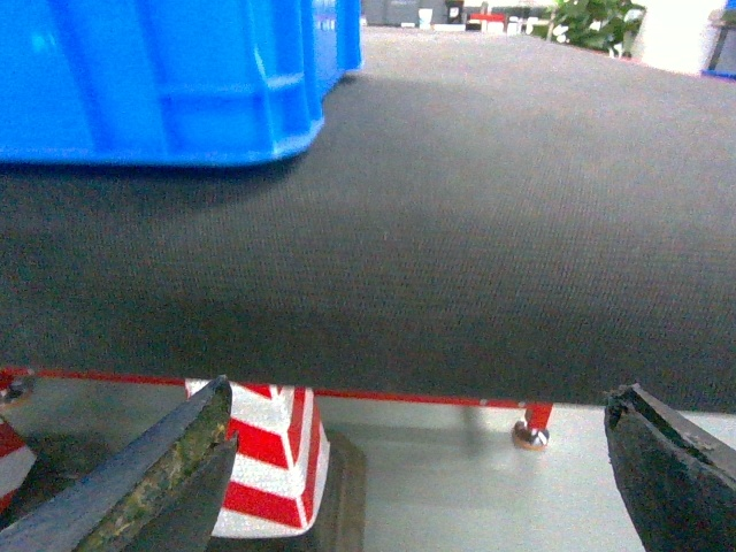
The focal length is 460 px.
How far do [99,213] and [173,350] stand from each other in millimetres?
61

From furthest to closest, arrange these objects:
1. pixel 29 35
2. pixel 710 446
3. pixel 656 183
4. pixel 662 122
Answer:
1. pixel 662 122
2. pixel 656 183
3. pixel 29 35
4. pixel 710 446

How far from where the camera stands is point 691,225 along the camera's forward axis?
7.17 inches

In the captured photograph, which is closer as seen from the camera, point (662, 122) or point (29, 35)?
point (29, 35)

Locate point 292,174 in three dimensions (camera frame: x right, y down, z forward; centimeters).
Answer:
(-3.6, -4.8, 19.8)

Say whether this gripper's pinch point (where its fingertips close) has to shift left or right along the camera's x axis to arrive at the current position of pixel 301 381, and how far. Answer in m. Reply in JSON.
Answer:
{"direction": "left", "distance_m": 0.038}

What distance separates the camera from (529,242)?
0.566 ft

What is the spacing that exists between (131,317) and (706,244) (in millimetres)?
221

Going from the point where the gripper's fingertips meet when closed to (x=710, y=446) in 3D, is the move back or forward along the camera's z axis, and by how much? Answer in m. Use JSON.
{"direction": "back", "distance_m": 0.025}

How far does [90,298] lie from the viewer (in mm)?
172

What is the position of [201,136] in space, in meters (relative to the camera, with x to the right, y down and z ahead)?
(-0.067, -0.057, 0.175)

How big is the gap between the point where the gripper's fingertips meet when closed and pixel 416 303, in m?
0.07

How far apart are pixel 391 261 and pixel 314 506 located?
702 millimetres

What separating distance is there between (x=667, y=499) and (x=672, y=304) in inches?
4.25

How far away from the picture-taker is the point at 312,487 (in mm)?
748

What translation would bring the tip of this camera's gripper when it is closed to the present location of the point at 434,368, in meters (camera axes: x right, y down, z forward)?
(0.013, 0.009, 0.075)

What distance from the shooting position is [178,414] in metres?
0.08

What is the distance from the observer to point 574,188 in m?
0.20

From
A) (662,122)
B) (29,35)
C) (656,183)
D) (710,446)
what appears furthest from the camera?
(662,122)

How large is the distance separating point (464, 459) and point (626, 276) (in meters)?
0.88

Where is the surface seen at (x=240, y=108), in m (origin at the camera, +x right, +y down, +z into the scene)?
(-0.050, -0.065, 0.169)

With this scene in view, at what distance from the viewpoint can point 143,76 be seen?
0.16 m

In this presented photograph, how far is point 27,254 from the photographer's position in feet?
0.57

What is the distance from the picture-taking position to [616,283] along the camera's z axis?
0.17 metres

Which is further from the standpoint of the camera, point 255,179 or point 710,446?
point 255,179

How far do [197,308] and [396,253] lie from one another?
0.250ft
